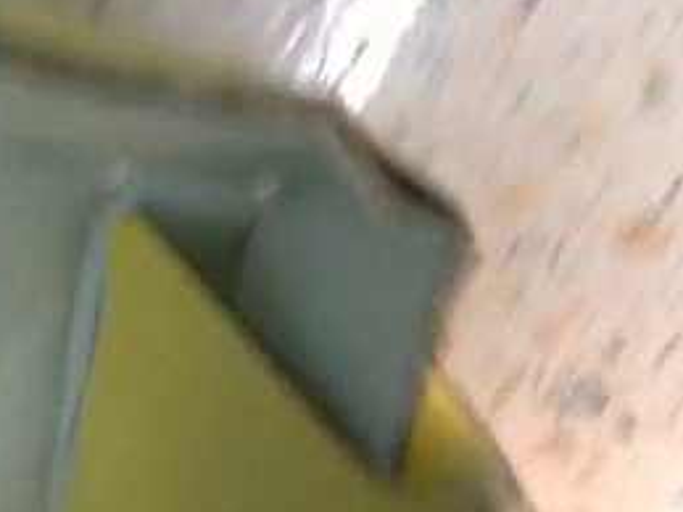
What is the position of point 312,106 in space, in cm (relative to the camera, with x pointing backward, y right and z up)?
(-7.8, -0.2, 1.1)

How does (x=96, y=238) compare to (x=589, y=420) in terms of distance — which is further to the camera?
(x=589, y=420)

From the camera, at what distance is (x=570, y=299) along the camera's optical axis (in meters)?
0.095

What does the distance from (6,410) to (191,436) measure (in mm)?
18

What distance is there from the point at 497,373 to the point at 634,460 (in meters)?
0.022

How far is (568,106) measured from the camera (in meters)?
0.086

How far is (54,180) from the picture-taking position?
0.072m

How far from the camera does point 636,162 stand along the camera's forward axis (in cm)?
9.1

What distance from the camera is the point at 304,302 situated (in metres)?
0.073

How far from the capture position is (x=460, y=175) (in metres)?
0.085

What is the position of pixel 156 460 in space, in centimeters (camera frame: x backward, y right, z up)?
(-7.1, -1.3, -1.4)

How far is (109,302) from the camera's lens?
74 mm

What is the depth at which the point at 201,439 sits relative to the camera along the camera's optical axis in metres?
0.068

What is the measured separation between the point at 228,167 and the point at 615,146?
0.034 m

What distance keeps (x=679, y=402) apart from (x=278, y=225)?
0.166 ft

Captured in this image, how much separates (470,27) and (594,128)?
1.5cm

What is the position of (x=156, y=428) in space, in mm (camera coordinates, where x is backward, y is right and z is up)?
(-71, -13, -12)

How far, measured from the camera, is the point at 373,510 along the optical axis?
6.1cm

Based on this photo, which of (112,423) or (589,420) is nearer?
(112,423)
